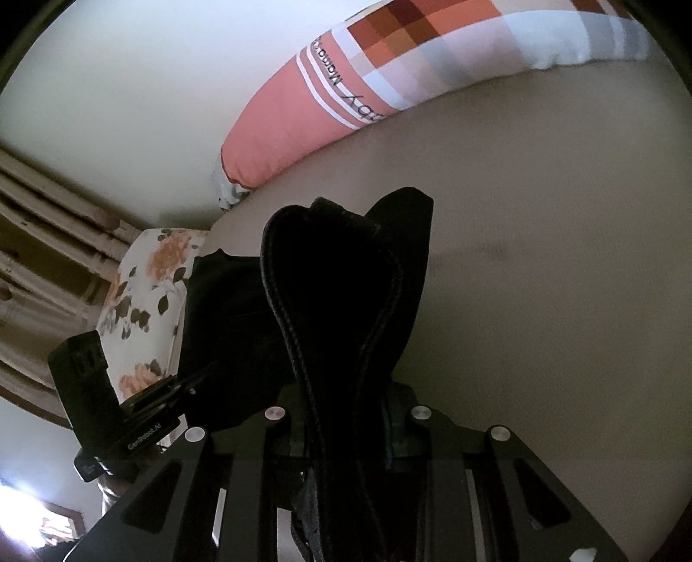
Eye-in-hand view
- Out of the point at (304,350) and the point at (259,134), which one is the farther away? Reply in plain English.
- Of the pair the point at (304,350) and the point at (259,134), the one farther out is the point at (259,134).
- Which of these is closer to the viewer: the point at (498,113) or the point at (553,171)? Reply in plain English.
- Depth-wise, of the point at (498,113) and the point at (553,171), the nearer is the point at (553,171).
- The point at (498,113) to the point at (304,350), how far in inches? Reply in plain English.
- Taking depth into account, the point at (498,113) and the point at (304,350) are 11.7 inches apart.
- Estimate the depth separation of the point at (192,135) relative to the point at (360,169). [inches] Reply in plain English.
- Measured from the camera, the point at (192,135) sits behind the point at (360,169) by 6.4 inches.
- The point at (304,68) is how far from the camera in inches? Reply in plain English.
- Looking through the camera, the point at (304,68) is about 10.7 inches away.
